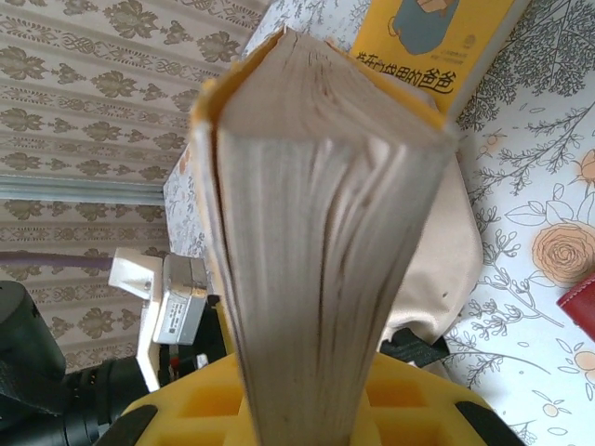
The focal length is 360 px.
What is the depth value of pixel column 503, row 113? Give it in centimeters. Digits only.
26

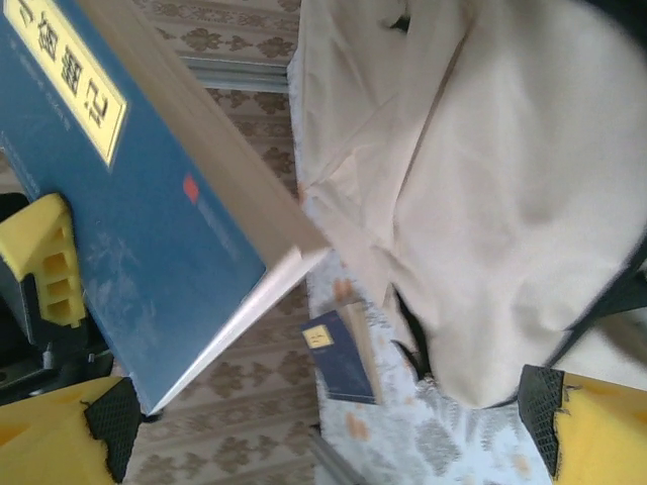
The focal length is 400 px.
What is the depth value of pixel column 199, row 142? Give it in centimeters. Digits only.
12

